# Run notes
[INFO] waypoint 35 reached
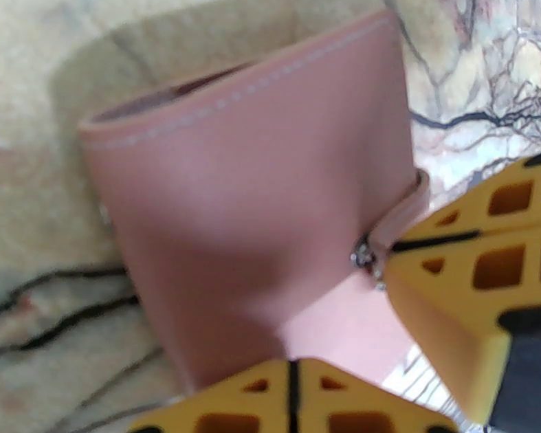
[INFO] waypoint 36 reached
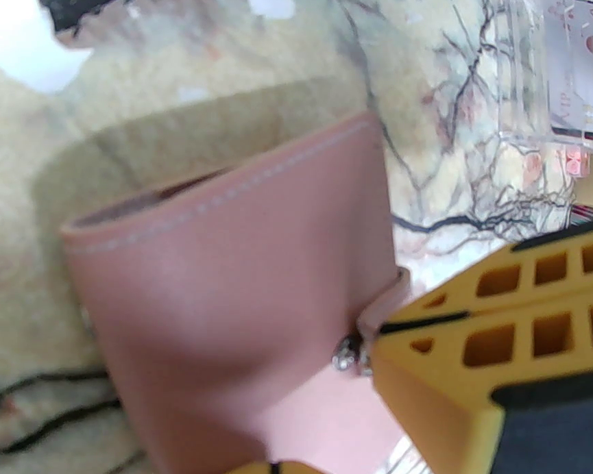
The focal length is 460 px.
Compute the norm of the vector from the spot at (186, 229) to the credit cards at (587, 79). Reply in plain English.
Estimated: 10.4 inches.
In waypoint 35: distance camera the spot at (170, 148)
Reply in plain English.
Its depth is about 2.5 inches.
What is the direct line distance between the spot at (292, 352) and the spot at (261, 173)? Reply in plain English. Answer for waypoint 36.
It's about 1.4 inches.
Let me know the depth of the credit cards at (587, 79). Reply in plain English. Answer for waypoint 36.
8.7 inches, roughly.
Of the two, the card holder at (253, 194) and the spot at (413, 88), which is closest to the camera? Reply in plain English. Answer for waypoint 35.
The card holder at (253, 194) is in front.
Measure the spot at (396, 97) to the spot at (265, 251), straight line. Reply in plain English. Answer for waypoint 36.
3.2 inches
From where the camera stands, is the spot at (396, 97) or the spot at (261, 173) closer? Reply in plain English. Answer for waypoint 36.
The spot at (261, 173) is closer to the camera.
